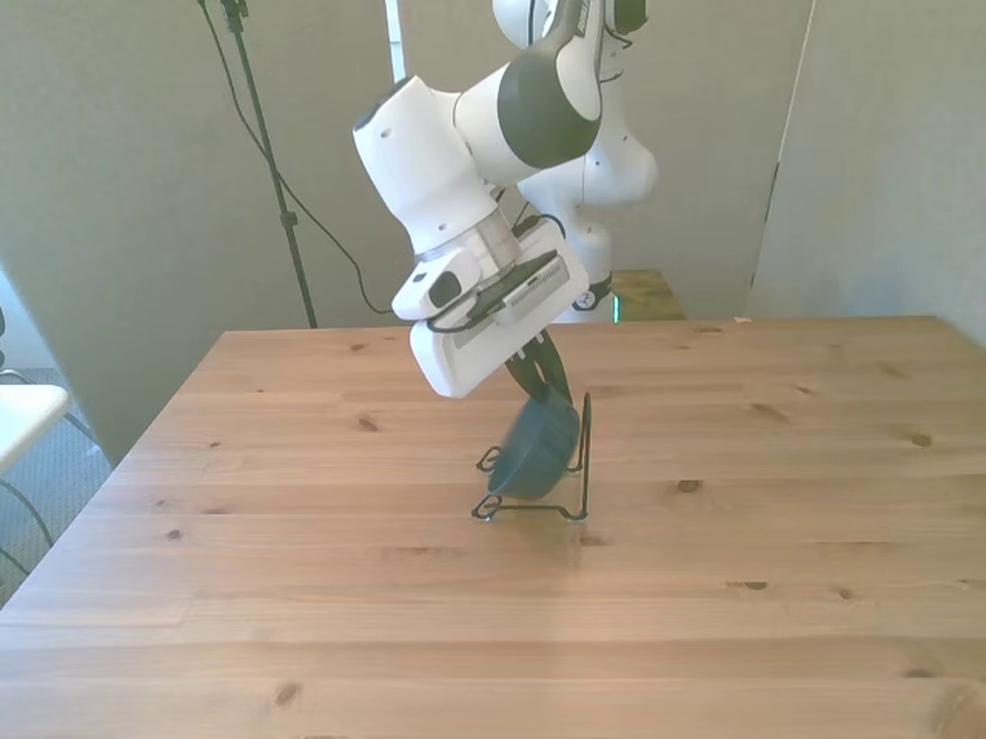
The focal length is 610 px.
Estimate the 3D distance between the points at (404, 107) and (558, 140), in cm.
13.0
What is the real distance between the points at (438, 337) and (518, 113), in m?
0.198
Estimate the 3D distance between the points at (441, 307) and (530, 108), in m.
0.178
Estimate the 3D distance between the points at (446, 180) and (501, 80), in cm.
9.8
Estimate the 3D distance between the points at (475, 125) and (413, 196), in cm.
8.9
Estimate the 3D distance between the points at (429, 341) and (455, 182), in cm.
13.7
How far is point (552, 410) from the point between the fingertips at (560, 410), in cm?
1.7
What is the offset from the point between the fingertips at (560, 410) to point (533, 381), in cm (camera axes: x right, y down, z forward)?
-3.0, -3.2, -3.3
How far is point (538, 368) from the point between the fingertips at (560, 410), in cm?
5.9
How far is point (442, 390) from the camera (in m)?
0.557
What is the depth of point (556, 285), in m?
0.608
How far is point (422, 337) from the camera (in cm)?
53.7
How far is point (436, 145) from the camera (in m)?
0.504
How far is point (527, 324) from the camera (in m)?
0.592
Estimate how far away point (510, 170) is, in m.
0.551
